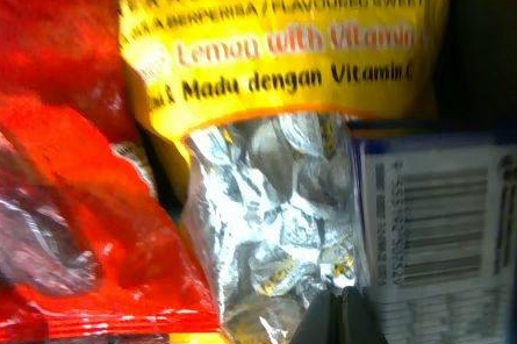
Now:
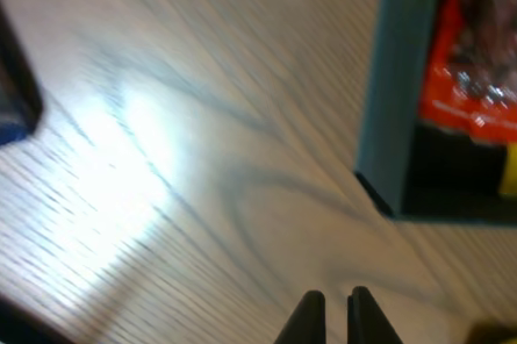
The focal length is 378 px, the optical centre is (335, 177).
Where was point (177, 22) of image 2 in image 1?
out of view
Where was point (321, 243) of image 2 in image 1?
out of view
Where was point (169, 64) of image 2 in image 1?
out of view
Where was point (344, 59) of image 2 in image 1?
out of view
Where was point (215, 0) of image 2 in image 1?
out of view
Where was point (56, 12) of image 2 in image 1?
out of view
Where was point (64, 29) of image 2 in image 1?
out of view
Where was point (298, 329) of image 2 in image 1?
on the gripper
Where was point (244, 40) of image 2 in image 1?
out of view
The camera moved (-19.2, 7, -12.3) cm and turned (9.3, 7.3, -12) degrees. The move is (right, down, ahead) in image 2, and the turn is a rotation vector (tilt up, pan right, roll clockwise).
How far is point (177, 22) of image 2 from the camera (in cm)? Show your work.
Match in image 1: out of view, so can't triangulate
Depth ≈ 21.3 cm
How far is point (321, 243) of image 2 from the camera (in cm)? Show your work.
Match in image 1: out of view, so can't triangulate
Depth ≈ 26.2 cm
